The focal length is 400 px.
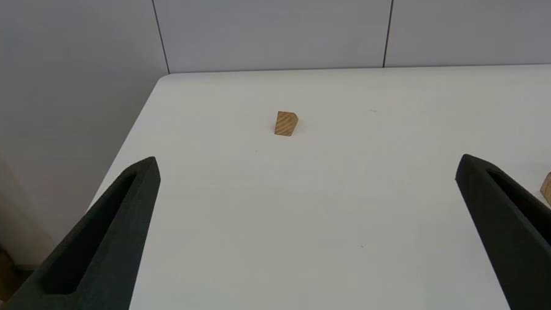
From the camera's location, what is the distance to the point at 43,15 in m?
0.699

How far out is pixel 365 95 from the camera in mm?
659

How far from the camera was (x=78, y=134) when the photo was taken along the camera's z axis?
0.846 meters

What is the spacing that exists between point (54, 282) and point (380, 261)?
1.161 ft

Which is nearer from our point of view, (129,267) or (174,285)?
(129,267)

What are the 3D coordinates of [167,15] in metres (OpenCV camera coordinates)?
(-0.184, -0.237, 0.697)

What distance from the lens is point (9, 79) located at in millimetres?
773

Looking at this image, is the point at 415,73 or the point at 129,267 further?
the point at 415,73

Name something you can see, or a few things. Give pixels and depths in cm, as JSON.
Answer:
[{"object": "table", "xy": [285, 124], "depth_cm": 57.5}]

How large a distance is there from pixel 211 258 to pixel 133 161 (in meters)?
0.201

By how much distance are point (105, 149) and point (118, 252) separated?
853mm

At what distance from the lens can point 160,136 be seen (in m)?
0.584

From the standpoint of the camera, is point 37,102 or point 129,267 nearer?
point 129,267

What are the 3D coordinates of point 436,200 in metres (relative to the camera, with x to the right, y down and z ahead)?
(0.187, 0.053, 0.454)

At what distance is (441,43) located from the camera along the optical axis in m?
0.715

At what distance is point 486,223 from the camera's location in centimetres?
10.8

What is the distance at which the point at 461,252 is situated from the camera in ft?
1.286

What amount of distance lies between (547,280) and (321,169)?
16.90 inches
